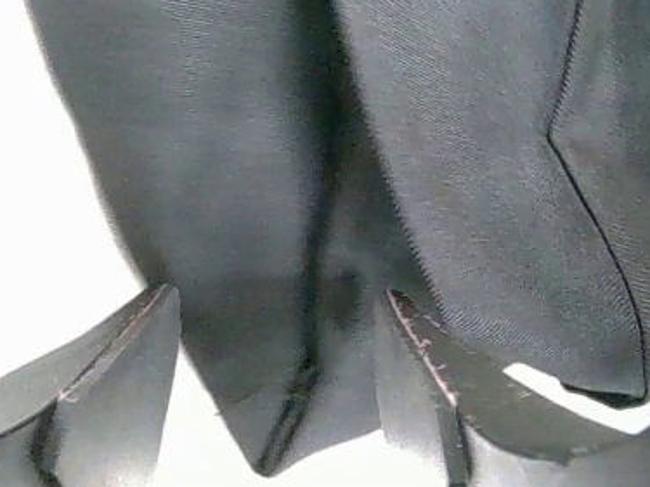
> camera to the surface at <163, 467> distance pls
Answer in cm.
18.1 centimetres from the camera.
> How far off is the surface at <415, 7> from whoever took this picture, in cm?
I'd estimate 12.4 centimetres.
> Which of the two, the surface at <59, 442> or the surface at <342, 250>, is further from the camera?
The surface at <342, 250> is further.
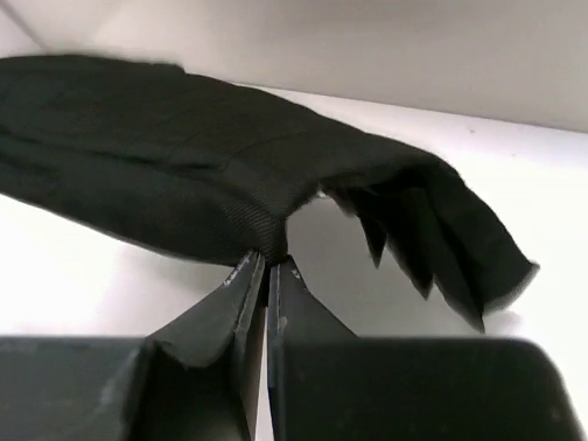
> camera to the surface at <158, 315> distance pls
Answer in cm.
56.7 centimetres from the camera.
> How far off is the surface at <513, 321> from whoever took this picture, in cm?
I'd estimate 45.4 centimetres.
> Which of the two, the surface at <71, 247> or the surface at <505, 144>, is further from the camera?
The surface at <71, 247> is further.
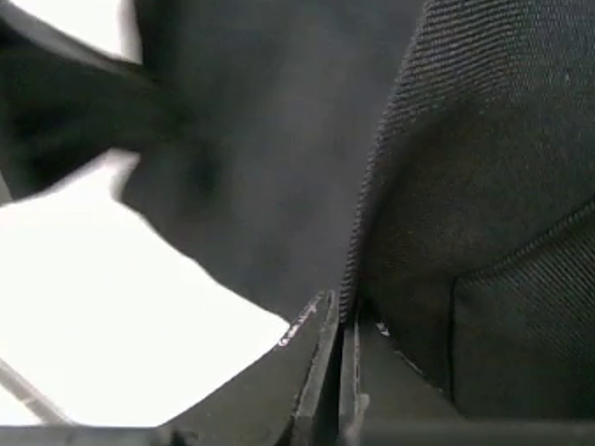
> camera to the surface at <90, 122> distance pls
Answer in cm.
30.5 centimetres from the camera.
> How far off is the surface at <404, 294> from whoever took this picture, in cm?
I'd estimate 14.1 centimetres.
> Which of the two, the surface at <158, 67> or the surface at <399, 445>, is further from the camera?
The surface at <158, 67> is further.
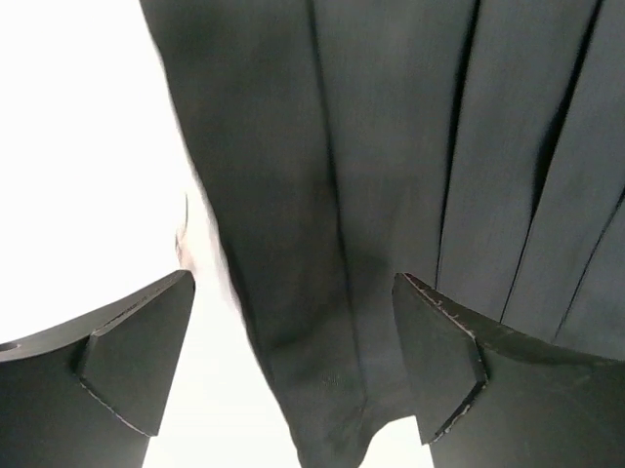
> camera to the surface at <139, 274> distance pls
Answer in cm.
14.8 centimetres from the camera.
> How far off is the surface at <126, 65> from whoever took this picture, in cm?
I'd estimate 11.1 centimetres.
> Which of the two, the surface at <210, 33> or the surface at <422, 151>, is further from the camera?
The surface at <422, 151> is further.
